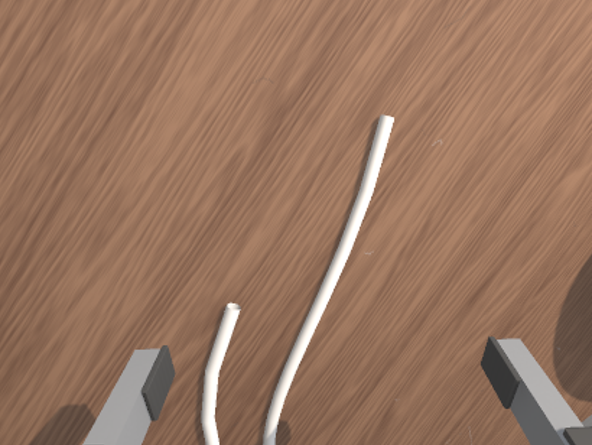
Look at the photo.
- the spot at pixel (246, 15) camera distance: 12 centimetres.
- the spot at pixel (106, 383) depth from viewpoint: 15 centimetres.
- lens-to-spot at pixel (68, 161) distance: 12 centimetres.
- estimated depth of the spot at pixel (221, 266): 14 centimetres.
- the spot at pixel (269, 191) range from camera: 14 centimetres.
